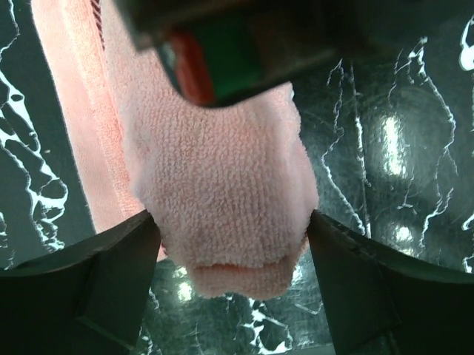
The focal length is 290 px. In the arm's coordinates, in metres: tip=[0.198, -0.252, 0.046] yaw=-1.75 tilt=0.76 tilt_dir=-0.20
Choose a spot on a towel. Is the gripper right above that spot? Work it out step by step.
Towel: at (223, 177)
Spot straight below the gripper: (234, 217)
Offset right in the picture ~ -0.005 m
Offset up in the picture ~ 0.024 m
Picture right, in the arm's axes = (cos(yaw), sin(yaw)) = (cos(-1.75), sin(-1.75)) = (-0.178, -0.984)
Picture up, in the arm's axes = (-sin(yaw), cos(yaw)) = (0.984, -0.178)
Move = offset right * picture right + offset up * picture up = -0.005 * (-0.178, -0.984) + 0.024 * (0.984, -0.178) = (0.025, 0.001) m
New position = tip + move = (0.198, -0.252) + (0.025, 0.001) = (0.223, -0.251) m
Distance to move = sqrt(0.025**2 + 0.001**2) = 0.025 m
Lined up (within 0.02 m)? 0.025 >= 0.02, so no
